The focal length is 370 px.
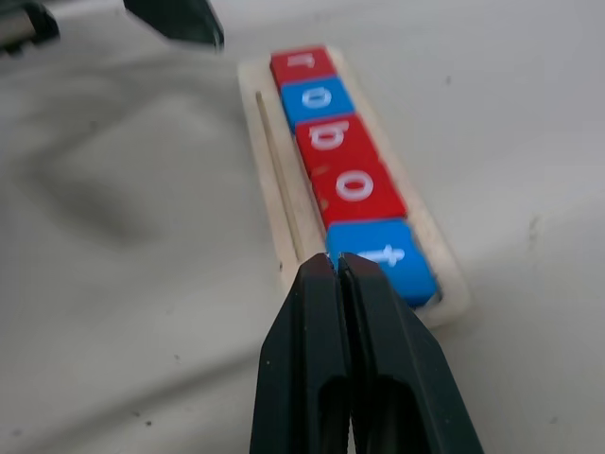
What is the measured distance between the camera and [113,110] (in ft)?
0.69

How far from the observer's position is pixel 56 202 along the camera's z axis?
0.17 metres

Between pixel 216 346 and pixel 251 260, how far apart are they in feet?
0.12

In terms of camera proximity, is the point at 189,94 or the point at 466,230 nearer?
the point at 466,230

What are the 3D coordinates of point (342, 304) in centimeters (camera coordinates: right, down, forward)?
(0.9, 1.5, 7.5)

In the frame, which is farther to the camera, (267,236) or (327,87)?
(327,87)

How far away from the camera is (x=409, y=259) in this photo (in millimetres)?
128

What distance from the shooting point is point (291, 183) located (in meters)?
0.17

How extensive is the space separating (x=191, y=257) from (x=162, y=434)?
0.06 metres

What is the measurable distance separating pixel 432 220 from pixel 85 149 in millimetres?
174

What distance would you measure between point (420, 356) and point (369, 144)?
0.12 meters

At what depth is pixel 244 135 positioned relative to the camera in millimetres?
192

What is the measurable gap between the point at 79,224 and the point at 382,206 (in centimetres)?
13.1

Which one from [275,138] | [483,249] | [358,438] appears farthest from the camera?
[275,138]

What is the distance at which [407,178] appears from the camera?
16.4 centimetres

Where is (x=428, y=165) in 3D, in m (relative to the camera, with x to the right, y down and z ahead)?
(0.062, -0.029, 0.173)

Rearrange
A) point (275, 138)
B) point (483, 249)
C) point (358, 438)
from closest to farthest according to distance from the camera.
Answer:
1. point (358, 438)
2. point (483, 249)
3. point (275, 138)

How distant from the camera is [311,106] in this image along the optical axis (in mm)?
185

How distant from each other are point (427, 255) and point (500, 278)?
0.03 m

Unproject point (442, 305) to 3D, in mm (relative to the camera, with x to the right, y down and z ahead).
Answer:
(51, 27, 129)

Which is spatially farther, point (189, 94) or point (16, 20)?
point (189, 94)

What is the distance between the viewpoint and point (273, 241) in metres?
0.15

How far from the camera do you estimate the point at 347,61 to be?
0.23 metres
